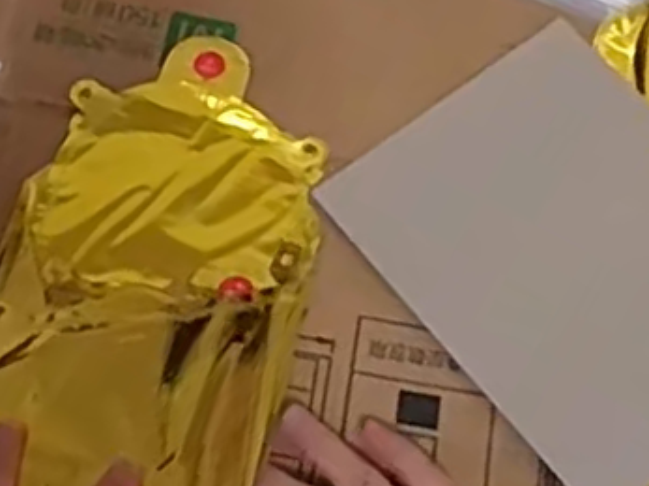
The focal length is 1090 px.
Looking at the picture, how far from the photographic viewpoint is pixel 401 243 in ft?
1.680

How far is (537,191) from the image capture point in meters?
0.533

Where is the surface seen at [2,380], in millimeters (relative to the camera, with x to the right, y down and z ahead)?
(-139, 59, 465)

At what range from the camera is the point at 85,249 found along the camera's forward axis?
0.491 meters

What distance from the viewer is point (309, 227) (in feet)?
1.653

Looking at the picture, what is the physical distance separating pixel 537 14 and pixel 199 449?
0.898ft

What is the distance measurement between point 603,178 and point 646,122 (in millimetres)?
36

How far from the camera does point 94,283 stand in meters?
0.483

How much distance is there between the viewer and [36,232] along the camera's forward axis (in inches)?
19.38

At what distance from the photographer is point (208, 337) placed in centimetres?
47.6

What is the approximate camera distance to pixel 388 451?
46.8cm

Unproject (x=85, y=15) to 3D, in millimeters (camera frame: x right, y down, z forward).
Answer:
(-119, -113, 536)

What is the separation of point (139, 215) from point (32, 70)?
0.306 ft

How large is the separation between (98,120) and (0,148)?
1.87 inches

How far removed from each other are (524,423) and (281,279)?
126mm

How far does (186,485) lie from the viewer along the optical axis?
460 millimetres

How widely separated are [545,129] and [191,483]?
237 mm

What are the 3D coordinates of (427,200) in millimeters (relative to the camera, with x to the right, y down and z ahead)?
(48, -20, 521)
